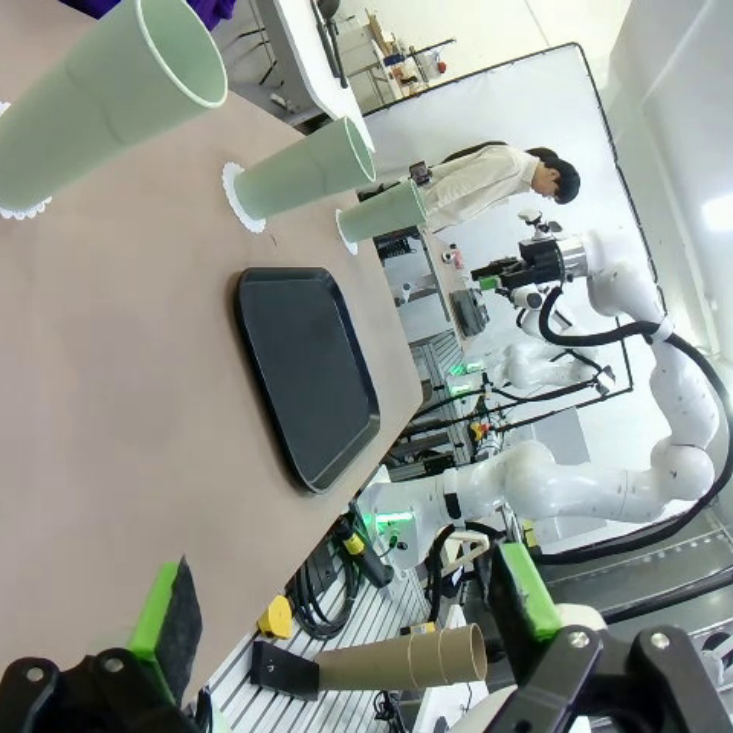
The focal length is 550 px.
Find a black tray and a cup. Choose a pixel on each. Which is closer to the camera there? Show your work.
Black tray: at (292, 313), depth ≈ 74.1 cm
Cup: at (142, 72), depth ≈ 22.6 cm
Comparison: 22.6 < 74.1
Closer: cup
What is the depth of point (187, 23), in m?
0.27
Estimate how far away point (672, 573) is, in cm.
380.6
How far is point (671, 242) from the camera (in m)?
4.30
